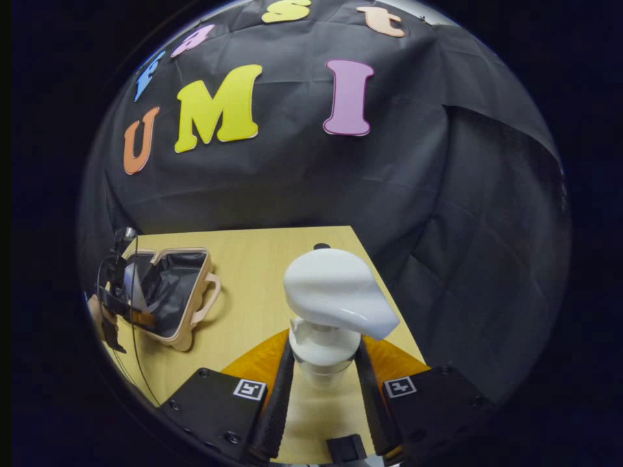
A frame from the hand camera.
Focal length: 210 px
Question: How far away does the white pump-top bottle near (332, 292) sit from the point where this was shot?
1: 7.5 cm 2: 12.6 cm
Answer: 1: 7.5 cm

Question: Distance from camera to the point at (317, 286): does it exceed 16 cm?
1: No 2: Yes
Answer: 1: No

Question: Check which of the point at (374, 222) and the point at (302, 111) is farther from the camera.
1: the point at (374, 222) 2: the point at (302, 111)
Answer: 1: the point at (374, 222)

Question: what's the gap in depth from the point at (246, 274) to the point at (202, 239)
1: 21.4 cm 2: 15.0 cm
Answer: 2: 15.0 cm

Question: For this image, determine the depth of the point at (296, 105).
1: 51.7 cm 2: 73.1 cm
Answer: 1: 51.7 cm

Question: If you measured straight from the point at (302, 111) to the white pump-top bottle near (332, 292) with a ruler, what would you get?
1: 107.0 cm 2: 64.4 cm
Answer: 2: 64.4 cm

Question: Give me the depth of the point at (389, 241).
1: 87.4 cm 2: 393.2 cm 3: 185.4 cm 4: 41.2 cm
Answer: 1: 87.4 cm

